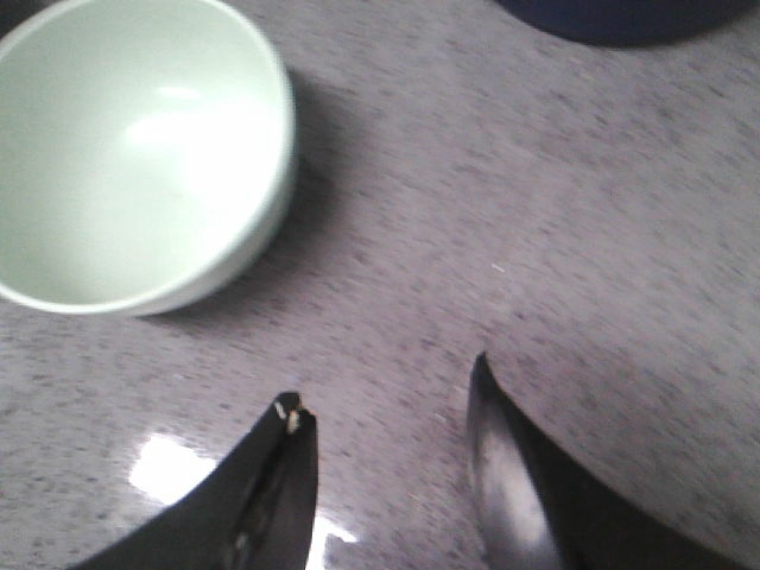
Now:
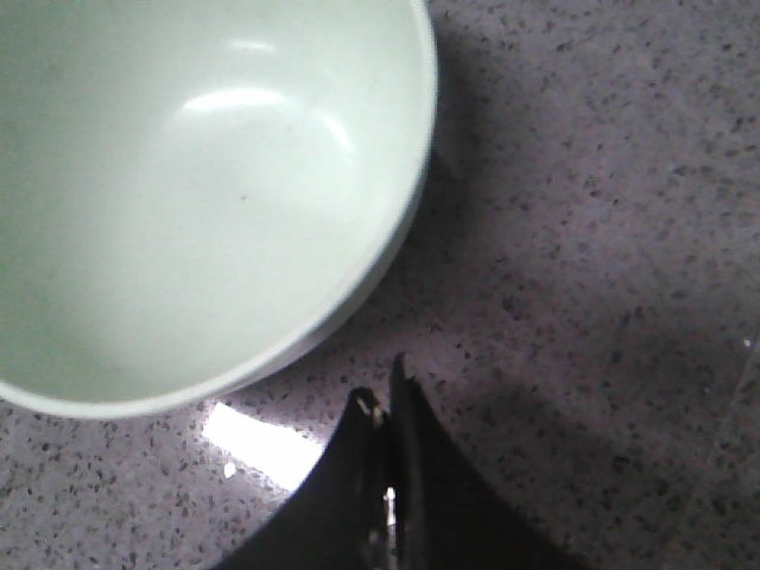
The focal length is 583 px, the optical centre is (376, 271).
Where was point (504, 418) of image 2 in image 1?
[356, 324]
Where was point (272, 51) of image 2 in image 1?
[190, 98]
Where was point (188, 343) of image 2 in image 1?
[142, 295]
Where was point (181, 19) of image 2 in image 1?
[125, 78]
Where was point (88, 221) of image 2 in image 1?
[63, 218]
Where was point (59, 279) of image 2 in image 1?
[48, 256]
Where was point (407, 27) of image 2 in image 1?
[276, 84]
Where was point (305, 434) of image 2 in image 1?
[228, 350]
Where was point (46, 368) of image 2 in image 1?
[53, 302]
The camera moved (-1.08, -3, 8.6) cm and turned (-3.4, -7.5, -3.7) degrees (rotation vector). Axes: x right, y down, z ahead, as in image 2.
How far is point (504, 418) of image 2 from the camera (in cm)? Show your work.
In image 1: (356, 324)
Lens distortion: small
Without the rotation = (356, 324) rotated by (3.4, 7.5, 3.7) degrees = (430, 290)
Shift in y = 290 - 418 = -128 px
Pixels from centre = 290 - 271 = 19 px
Depth = (focal length × move down - pixels from centre × move ahead) / shift = (583 × (-3) - 19 × 8.6) / (-128) = (-1749 - 163.4) / (-128) = -1912.4 / (-128) = 14.9 cm
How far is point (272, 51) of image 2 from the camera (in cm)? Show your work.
In image 1: (190, 98)
Lens distortion: small
Without the rotation = (190, 98) rotated by (3.4, 7.5, 3.7) degrees = (281, 57)
Shift in x = 281 - 272 = 9 px, too small to triangulate
Depth by eye ≈ 17.9 cm
